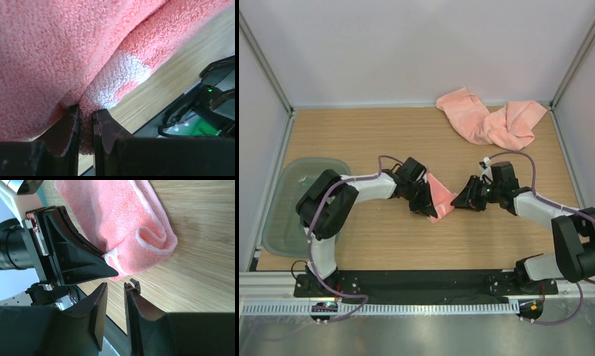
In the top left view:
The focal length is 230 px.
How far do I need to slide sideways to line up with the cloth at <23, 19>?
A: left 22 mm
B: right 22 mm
A
